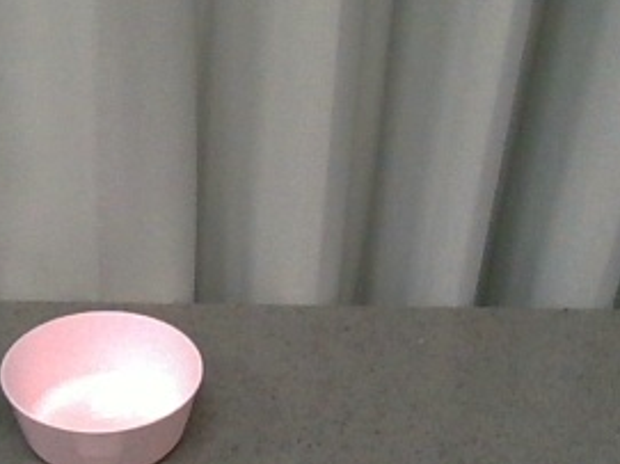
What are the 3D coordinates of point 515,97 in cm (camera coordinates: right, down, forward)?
(13.8, -9.2, 66.9)

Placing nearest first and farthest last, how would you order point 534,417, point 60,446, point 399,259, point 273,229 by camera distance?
point 60,446 < point 534,417 < point 273,229 < point 399,259

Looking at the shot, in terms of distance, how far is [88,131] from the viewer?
0.609 metres

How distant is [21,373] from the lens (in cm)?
53.3

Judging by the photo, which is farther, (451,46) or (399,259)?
(399,259)

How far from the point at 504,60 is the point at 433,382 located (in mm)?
217

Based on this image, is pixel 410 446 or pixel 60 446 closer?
pixel 60 446

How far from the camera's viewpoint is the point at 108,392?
22.34 inches

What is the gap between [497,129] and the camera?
66.1 cm

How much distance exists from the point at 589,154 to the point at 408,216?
0.425ft

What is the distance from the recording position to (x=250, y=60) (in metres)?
0.628

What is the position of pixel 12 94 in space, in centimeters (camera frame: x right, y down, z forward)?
(-20.0, -9.3, 59.8)

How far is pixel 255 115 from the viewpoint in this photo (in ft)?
2.109

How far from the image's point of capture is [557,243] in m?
0.722

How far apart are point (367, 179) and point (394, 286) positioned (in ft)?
0.303

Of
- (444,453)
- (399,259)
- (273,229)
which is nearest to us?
(444,453)

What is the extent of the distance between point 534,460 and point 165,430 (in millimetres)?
219

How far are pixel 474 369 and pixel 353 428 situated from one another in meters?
0.113

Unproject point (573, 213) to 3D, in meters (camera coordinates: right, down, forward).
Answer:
(0.188, -0.012, 0.707)

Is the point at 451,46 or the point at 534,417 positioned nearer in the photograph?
the point at 534,417

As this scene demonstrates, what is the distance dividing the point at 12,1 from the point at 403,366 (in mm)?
353

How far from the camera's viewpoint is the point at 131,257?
66.0 centimetres

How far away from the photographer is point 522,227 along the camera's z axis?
0.730 meters
